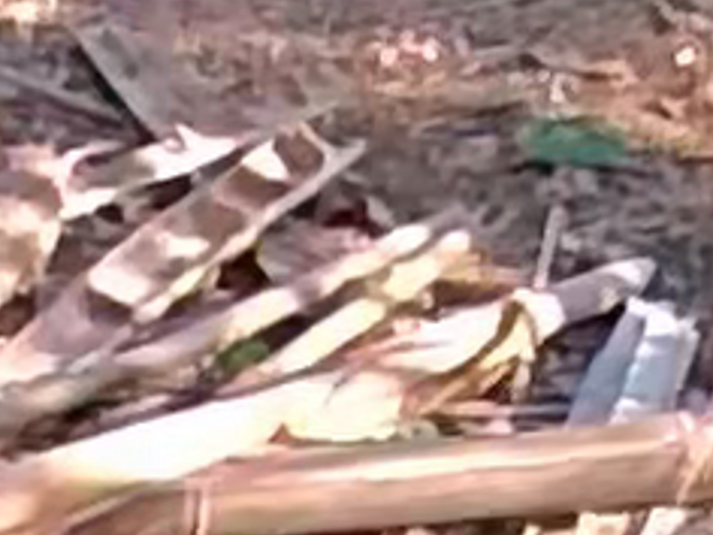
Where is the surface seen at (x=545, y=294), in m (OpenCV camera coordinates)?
(0.128, 0.018, 1.461)

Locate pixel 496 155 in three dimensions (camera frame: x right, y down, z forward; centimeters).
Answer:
(11.7, -9.3, 178.9)

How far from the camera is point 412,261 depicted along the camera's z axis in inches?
56.73

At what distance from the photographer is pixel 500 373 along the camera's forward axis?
1380 mm

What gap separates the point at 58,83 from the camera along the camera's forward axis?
72.79 inches

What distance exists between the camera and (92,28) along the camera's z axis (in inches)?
76.53

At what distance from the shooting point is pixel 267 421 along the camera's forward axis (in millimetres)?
1239

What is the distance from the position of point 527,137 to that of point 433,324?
46.6 centimetres

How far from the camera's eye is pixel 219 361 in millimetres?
1373

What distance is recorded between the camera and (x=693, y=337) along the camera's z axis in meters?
1.396

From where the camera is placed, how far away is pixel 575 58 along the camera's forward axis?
195.1 centimetres

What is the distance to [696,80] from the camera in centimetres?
194.6

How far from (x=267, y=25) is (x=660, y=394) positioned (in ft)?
2.590

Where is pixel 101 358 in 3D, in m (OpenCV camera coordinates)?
(-0.163, 0.058, 1.376)
